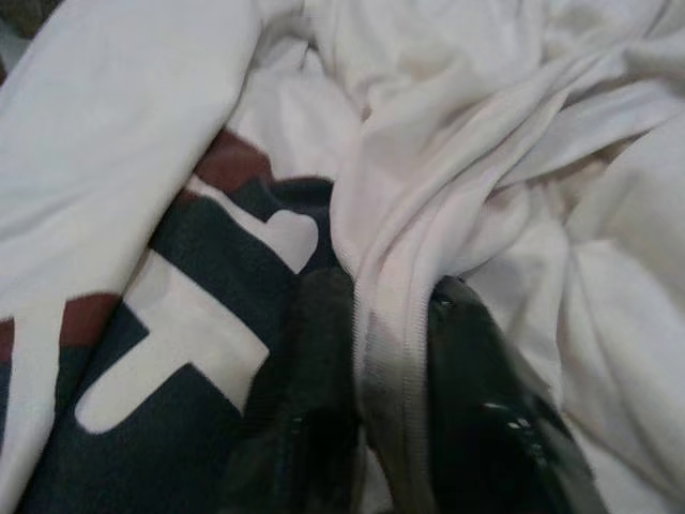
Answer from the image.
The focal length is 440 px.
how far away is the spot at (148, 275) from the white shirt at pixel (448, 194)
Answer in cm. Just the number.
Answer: 7.1
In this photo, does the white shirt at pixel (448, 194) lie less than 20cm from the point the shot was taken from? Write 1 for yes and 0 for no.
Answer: 1
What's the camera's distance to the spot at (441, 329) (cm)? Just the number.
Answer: 6.8
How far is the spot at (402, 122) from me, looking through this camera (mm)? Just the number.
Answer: 125
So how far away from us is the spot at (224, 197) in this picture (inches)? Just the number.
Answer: 4.3
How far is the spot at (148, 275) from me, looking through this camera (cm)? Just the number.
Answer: 9.7
